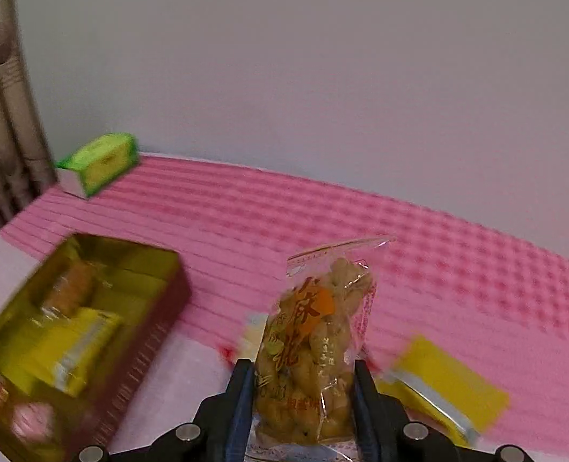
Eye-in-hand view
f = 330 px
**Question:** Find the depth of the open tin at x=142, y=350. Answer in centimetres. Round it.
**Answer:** About 24 centimetres

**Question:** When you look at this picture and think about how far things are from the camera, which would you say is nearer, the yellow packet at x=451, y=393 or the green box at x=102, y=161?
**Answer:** The yellow packet

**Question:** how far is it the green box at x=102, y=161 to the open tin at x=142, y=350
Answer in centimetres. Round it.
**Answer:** About 40 centimetres

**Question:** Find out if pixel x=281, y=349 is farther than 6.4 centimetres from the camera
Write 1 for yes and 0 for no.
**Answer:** 1

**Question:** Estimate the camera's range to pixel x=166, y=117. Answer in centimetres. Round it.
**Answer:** About 54 centimetres

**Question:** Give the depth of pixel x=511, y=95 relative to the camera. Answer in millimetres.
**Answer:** About 292 millimetres

